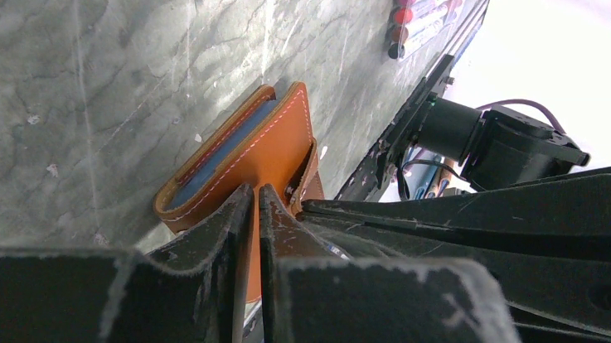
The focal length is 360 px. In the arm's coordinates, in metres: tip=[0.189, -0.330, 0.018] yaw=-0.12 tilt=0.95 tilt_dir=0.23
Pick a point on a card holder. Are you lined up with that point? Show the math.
Card holder: at (260, 150)
Going straight down, the gripper lands at: (224, 172)
Offset right in the image ≈ 0.006 m
Offset up in the image ≈ 0.015 m
Image right, in the arm's axes = (cos(yaw), sin(yaw)) = (cos(-0.12), sin(-0.12)) = (0.993, -0.120)
Image up, in the arm's axes = (-sin(yaw), cos(yaw)) = (0.120, 0.993)
Move = offset right × image right + offset up × image up = 0.006 × (0.993, -0.120) + 0.015 × (0.120, 0.993) = (0.008, 0.014) m
New position = tip + move = (0.189, -0.330) + (0.008, 0.014) = (0.197, -0.316) m
Length of the move = √(0.008² + 0.014²) = 0.016 m
Lined up (within 0.02 m)? 0.016 < 0.02, so yes
